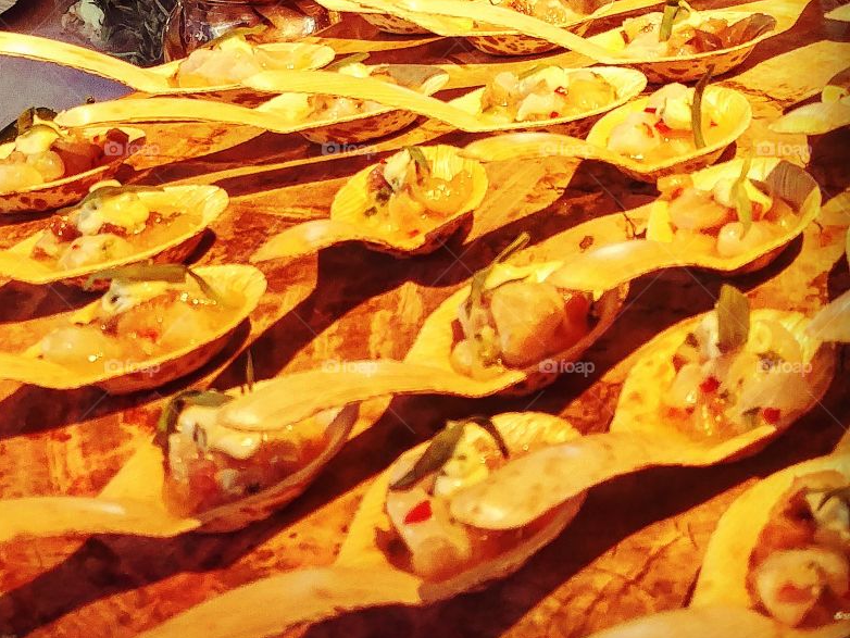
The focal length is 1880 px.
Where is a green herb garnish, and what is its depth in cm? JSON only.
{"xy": [445, 452], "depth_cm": 42.2}
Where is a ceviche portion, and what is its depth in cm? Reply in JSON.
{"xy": [154, 317], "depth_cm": 47.6}
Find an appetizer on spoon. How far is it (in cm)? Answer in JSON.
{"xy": [134, 497], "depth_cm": 43.1}
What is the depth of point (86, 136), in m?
0.563
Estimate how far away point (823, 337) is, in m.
0.436
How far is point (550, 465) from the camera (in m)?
0.412
